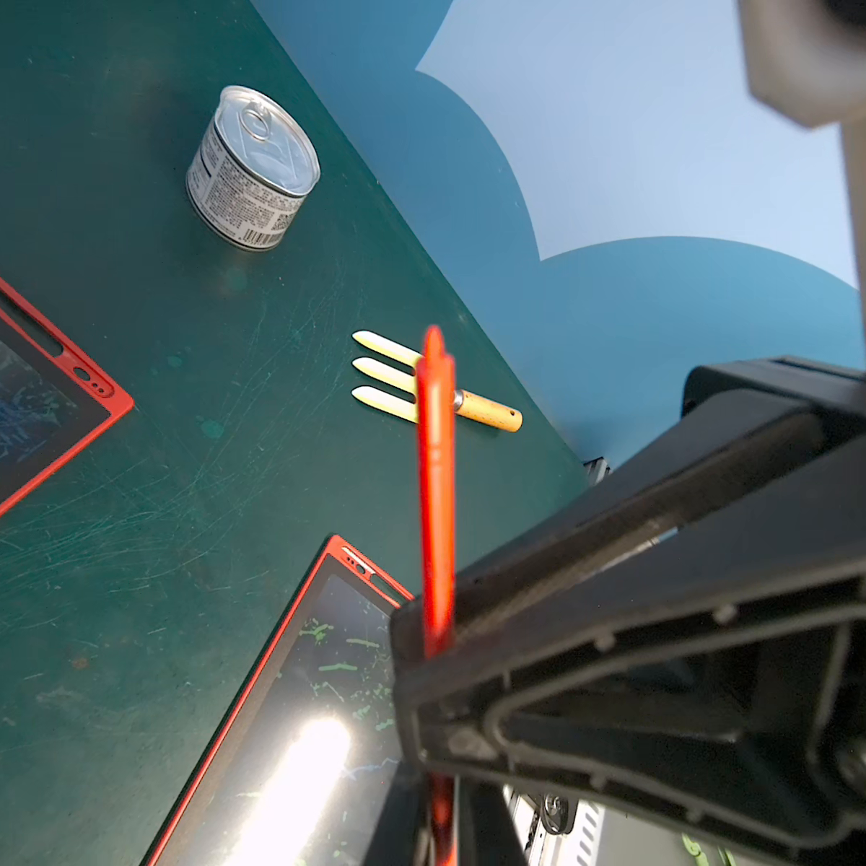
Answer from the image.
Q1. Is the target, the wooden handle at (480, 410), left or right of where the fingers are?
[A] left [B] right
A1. B

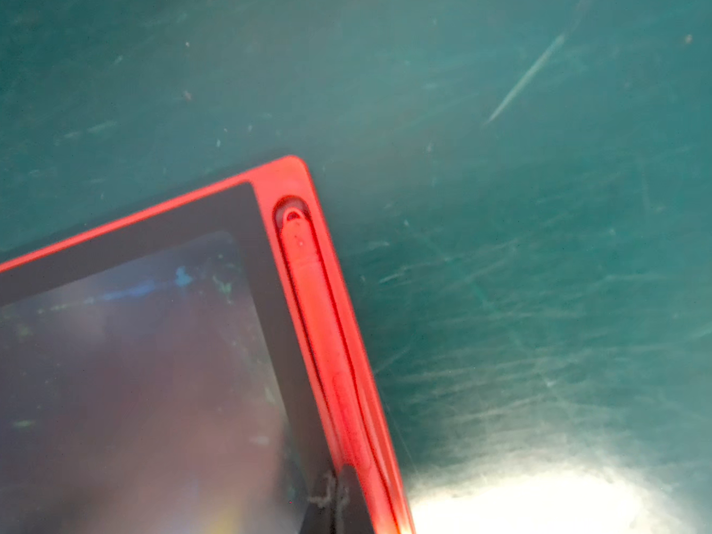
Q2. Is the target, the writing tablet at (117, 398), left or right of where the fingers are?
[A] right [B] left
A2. B

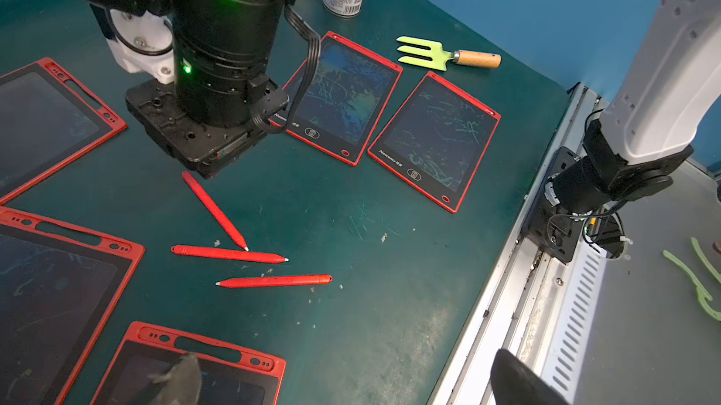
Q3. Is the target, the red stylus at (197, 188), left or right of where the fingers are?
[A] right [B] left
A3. B

